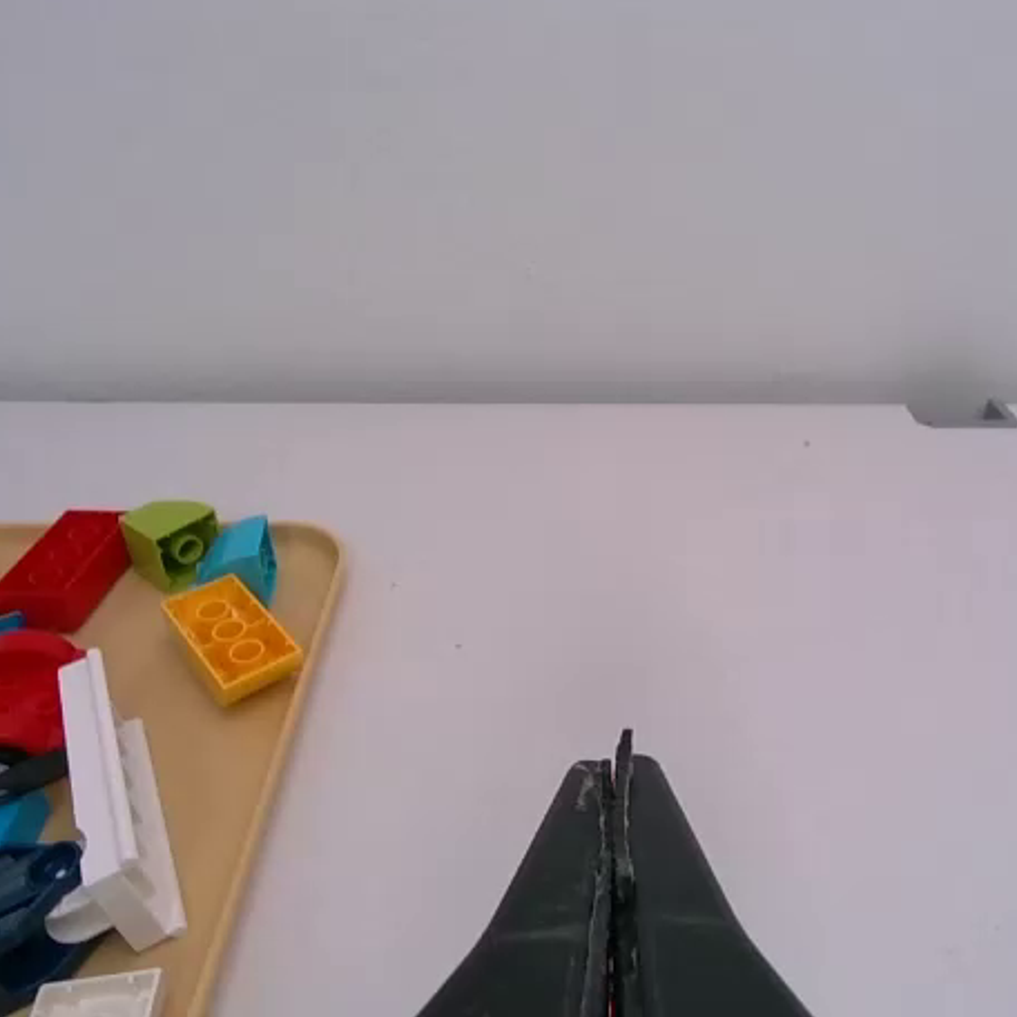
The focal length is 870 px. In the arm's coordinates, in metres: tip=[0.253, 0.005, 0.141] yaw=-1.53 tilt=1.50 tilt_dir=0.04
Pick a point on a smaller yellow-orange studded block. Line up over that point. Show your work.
Smaller yellow-orange studded block: pixel (235, 634)
Where the gripper would land: below the picture
Offset right in the picture ≈ -0.147 m
Offset up in the picture ≈ 0.209 m
Picture right, in the arm's axes = (cos(yaw), sin(yaw)) = (cos(-1.53), sin(-1.53)) = (0.041, -0.999)
Picture up, in the arm's axes = (-sin(yaw), cos(yaw)) = (0.999, 0.041)
Move = offset right × picture right + offset up × picture up = -0.147 × (0.041, -0.999) + 0.209 × (0.999, 0.041) = (0.203, 0.155) m
Goal = tip + move = (0.253, 0.005) + (0.203, 0.155) = (0.456, 0.160) m
Distance to move = √(0.203² + 0.155²) = 0.255 m
Lined up to begin with (within 0.02 m)? 0.255 ≥ 0.02, so no
